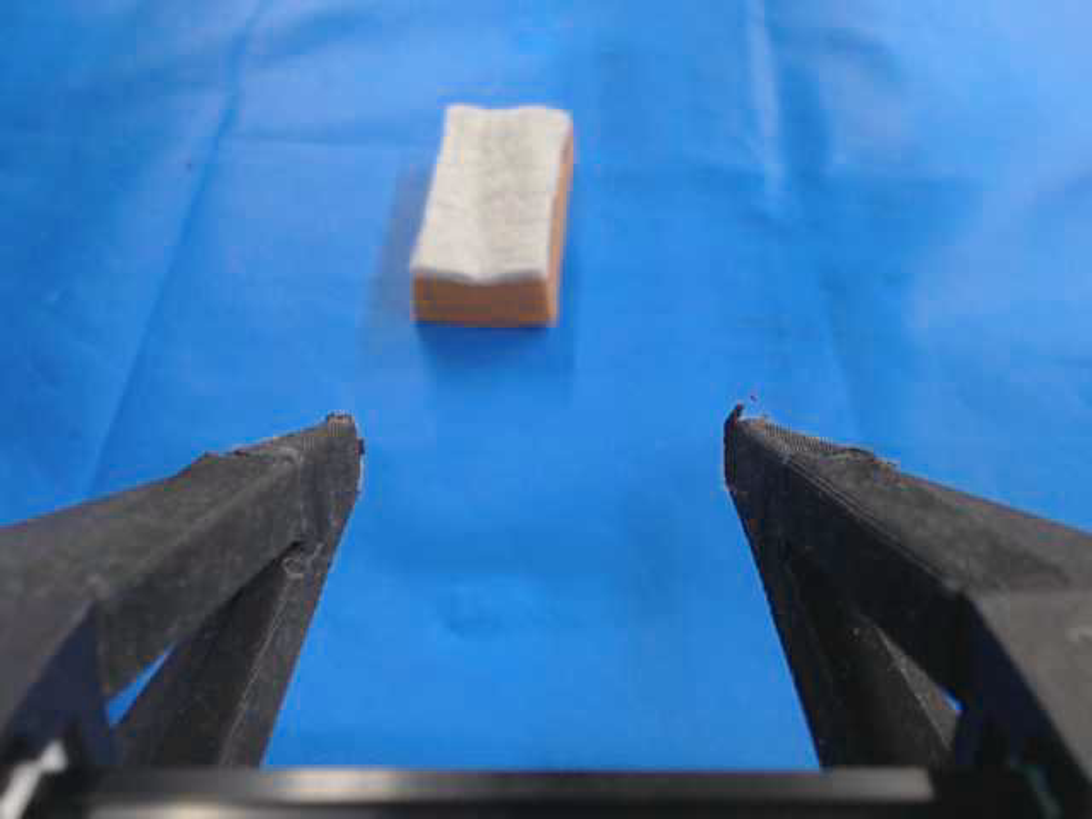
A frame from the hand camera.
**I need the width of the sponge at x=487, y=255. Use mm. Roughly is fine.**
57 millimeters

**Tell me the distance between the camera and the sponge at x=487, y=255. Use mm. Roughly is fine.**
I'd say 422 millimeters.

